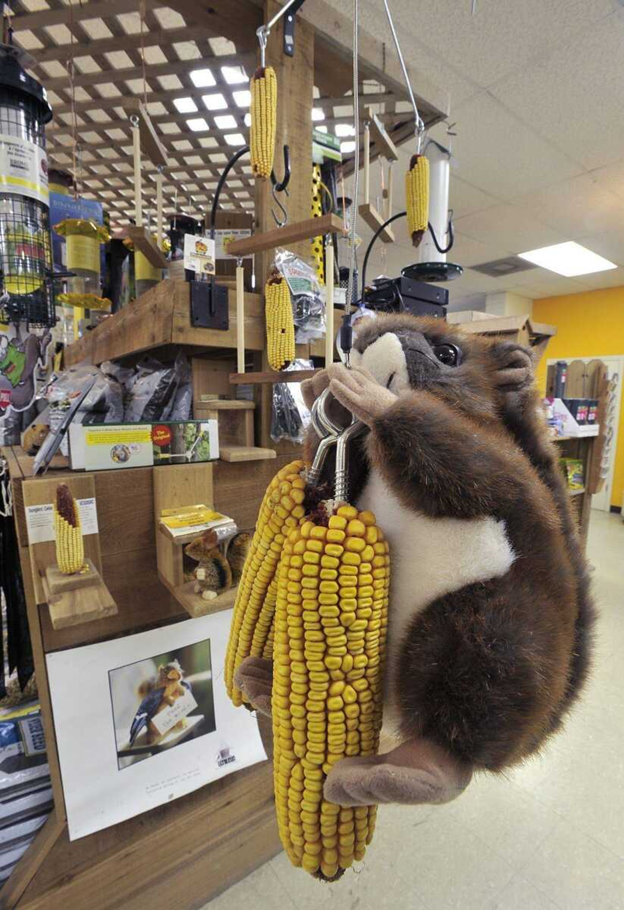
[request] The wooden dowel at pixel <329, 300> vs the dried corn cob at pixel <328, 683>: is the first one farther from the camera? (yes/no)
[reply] yes
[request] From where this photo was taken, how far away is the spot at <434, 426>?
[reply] around 11 inches
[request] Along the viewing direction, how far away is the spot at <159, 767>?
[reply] around 30 inches
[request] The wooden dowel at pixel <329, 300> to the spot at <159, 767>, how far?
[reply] around 27 inches
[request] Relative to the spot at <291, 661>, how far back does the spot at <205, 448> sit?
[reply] around 16 inches
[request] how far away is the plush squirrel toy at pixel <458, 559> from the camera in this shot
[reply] around 12 inches
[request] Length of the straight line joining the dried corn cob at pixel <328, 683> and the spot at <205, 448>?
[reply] around 18 inches
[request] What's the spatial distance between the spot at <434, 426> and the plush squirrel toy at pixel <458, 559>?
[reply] around 3 inches
